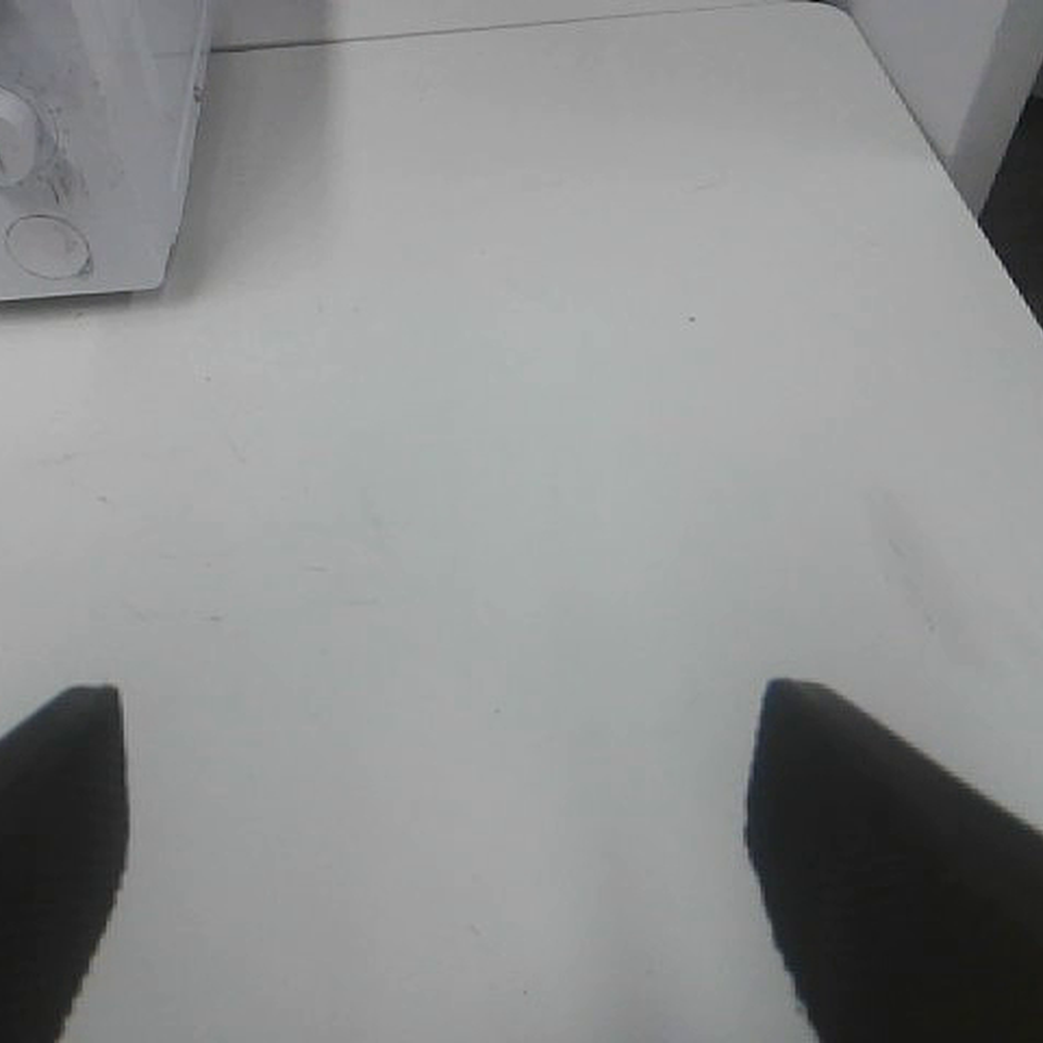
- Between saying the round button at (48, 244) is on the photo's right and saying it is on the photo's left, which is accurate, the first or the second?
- the second
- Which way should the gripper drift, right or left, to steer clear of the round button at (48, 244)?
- right
